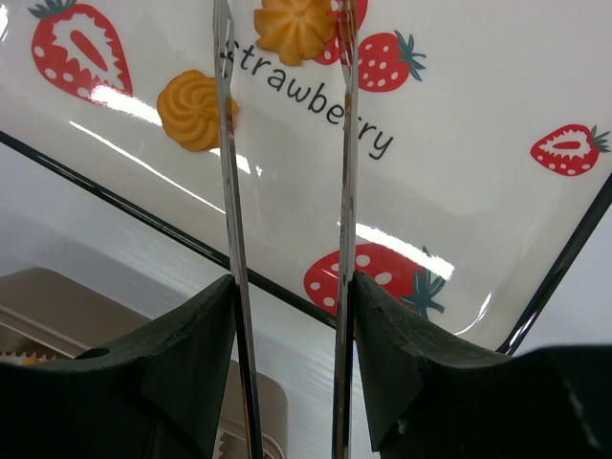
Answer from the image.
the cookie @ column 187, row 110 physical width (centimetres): 3.2
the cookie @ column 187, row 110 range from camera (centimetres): 19.7
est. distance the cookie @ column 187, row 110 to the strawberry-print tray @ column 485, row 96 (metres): 0.166
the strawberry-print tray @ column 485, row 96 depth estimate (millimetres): 215
